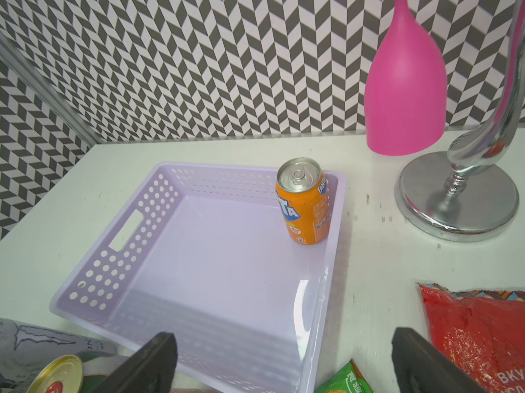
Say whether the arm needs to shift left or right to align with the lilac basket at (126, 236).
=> left
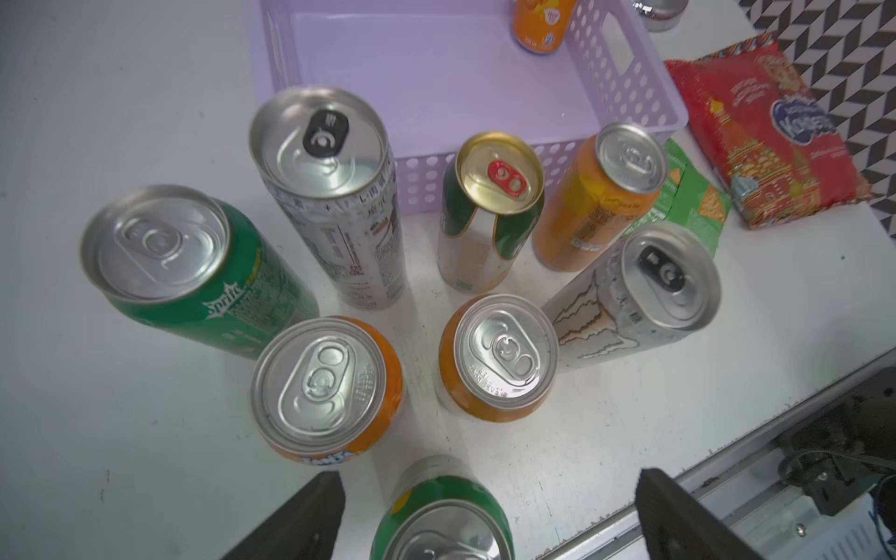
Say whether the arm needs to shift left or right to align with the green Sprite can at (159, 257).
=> left
